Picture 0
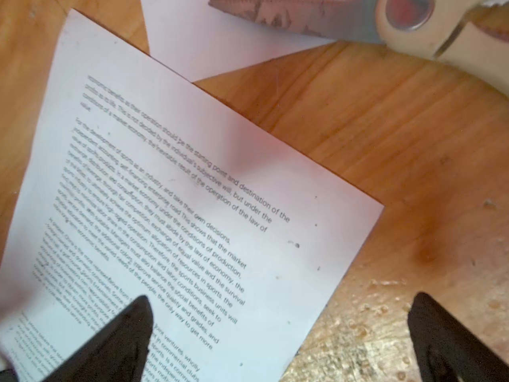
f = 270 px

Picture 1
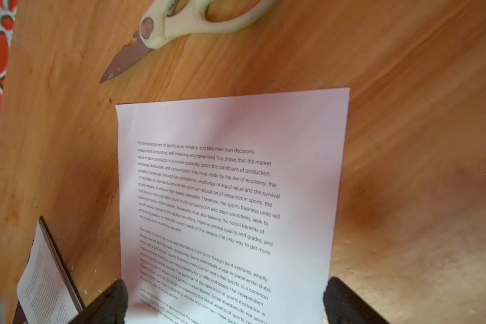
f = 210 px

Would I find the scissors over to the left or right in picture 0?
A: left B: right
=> B
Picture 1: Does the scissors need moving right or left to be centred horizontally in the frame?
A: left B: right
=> B
